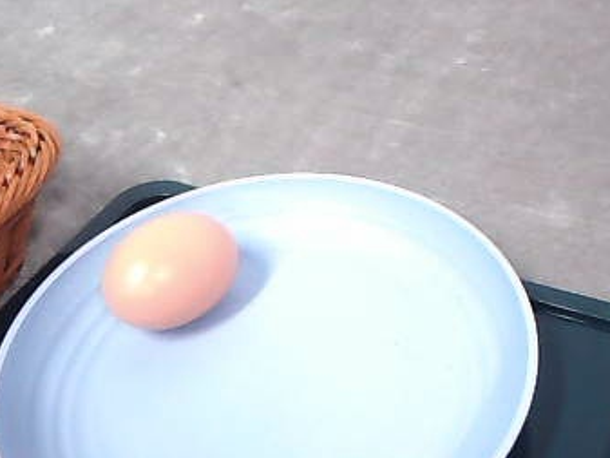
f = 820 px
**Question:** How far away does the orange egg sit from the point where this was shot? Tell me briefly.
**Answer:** Close to 31.0 cm.

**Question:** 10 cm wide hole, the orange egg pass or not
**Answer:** Yes.

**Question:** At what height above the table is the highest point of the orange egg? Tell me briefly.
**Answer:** Its top is 5.0 cm up.

